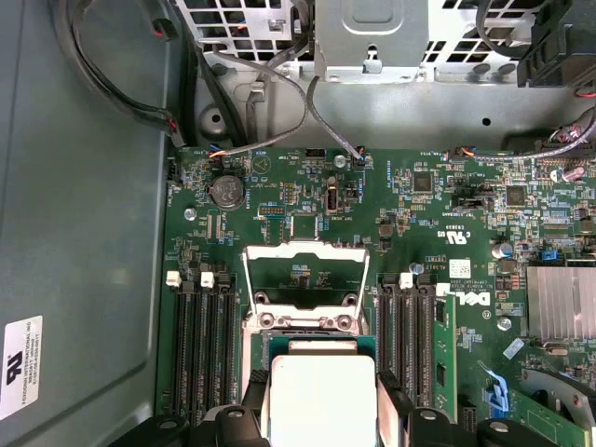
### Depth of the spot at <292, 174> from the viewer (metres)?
It's 0.236 metres away.

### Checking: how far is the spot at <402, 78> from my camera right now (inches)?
6.5 inches or so.

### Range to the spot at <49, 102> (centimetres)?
That's 13.3 centimetres.

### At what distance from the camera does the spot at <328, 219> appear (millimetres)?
The camera is 232 millimetres from the spot at <328, 219>.

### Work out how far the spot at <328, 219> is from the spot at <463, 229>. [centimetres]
approx 8.4 centimetres

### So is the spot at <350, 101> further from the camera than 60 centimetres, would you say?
no

